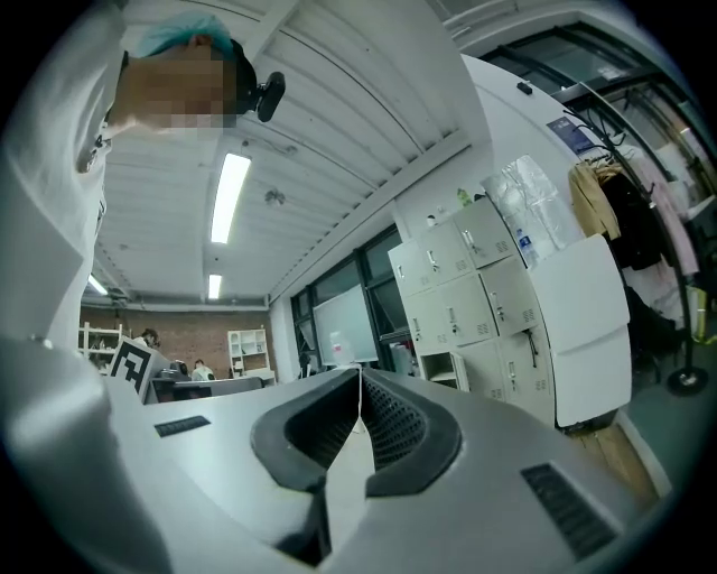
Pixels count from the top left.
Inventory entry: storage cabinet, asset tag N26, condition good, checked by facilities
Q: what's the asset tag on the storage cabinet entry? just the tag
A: N26
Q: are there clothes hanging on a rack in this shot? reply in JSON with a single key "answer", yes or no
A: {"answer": "yes"}
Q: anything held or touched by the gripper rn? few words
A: nothing that I can see
Q: Need depth of the surface at column 210, row 242 from the camera. (Unit: cm) A rough figure will do.
A: 205 cm.
Q: What is the distance between the surface at column 468, row 314 and the open locker at column 439, row 369, measured point to point in cm? A rough figure will do.
A: 66 cm.
Q: Would you say the open locker at column 439, row 369 sits under 300 cm away from the camera? Write 1 for yes and 0 for no.
A: 1
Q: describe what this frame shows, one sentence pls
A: A fisheye view from a gripper in a white-ceilinged workspace, with a person in a light top close by on the left, pale lockers and a coat rack on the right, and shelves against a brick wall at the back.
Q: Camera-to-surface at column 364, row 165 range in cm? A rough figure will do.
A: 168 cm.
